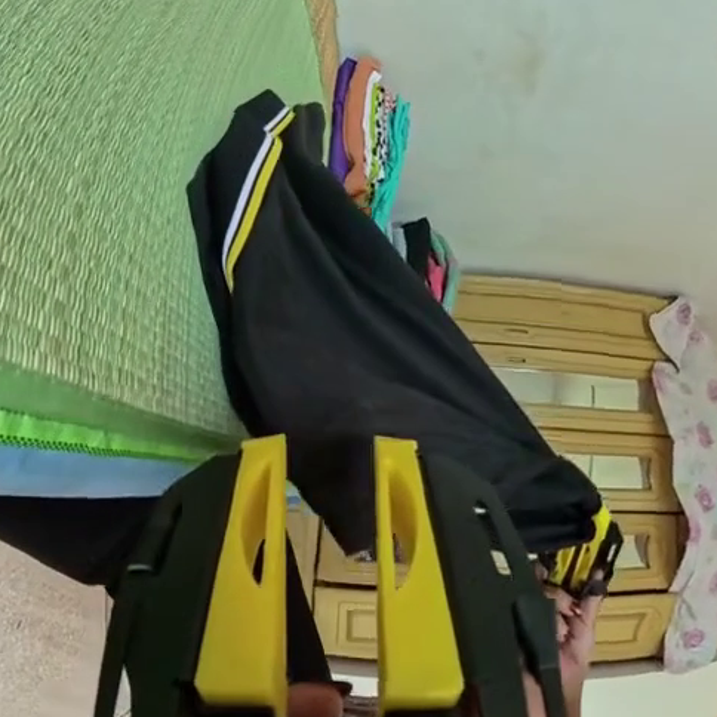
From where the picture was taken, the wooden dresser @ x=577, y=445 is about 2.10m away.
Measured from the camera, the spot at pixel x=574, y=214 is 1.84m away.
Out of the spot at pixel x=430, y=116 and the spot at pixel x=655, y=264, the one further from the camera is the spot at pixel x=655, y=264.
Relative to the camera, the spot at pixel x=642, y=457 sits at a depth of 2.03m.
